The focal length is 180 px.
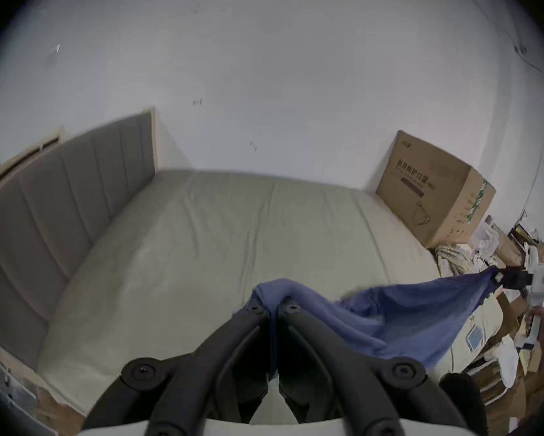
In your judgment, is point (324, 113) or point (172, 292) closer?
point (172, 292)

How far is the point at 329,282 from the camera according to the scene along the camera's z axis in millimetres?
507

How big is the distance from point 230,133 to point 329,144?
0.59 m

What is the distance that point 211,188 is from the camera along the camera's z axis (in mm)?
856

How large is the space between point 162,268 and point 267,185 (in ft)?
2.24

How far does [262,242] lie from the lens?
61.1cm

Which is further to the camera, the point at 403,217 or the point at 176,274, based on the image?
the point at 403,217

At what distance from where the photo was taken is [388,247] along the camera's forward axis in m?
0.70

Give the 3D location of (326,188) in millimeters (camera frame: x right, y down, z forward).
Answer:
(335, -184, 1092)

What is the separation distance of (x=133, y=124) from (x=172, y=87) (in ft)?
1.02

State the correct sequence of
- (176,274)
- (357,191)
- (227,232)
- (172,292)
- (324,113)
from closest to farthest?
(172,292)
(176,274)
(227,232)
(324,113)
(357,191)

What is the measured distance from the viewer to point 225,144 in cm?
97.1

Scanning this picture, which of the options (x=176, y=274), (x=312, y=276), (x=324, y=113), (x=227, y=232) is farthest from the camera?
(x=324, y=113)

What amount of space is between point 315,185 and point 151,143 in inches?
39.25

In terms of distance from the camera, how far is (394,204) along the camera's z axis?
1.04 m

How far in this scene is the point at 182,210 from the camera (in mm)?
681

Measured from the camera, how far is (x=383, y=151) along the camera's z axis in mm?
1064

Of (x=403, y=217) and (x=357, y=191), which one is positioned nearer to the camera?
(x=403, y=217)

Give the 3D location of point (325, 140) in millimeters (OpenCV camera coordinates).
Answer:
(321, -465, 1007)

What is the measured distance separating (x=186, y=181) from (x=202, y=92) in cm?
49.0

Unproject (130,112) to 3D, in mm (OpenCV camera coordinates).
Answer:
(-825, -623, 750)

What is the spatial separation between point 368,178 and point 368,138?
290mm

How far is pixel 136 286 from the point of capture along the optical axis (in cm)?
37.9
